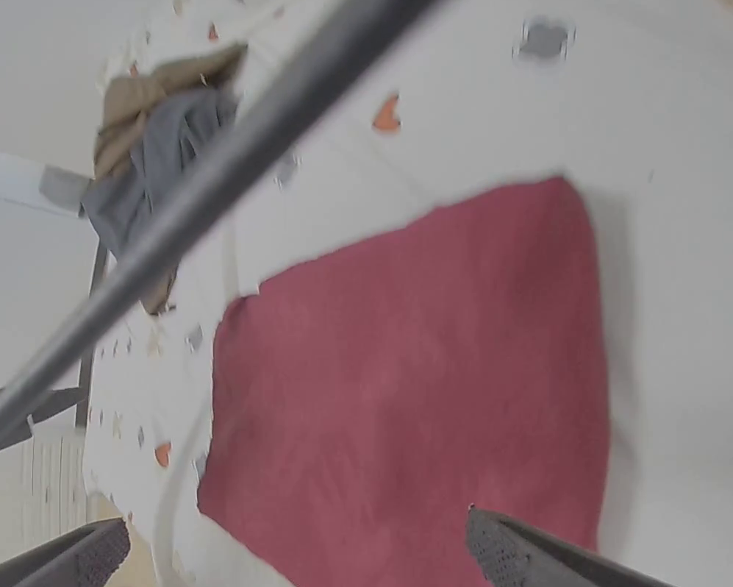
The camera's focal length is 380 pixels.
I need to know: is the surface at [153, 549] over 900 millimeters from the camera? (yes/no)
No.
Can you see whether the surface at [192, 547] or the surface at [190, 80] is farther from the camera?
The surface at [190, 80].
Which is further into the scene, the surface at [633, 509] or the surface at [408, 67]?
The surface at [408, 67].
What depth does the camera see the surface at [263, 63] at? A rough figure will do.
Approx. 522 millimeters.
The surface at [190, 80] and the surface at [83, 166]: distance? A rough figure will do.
Approx. 1704 millimeters.
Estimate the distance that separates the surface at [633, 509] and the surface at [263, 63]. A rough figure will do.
Approx. 646 millimeters.
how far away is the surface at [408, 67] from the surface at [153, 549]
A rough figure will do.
Approx. 677 millimeters.
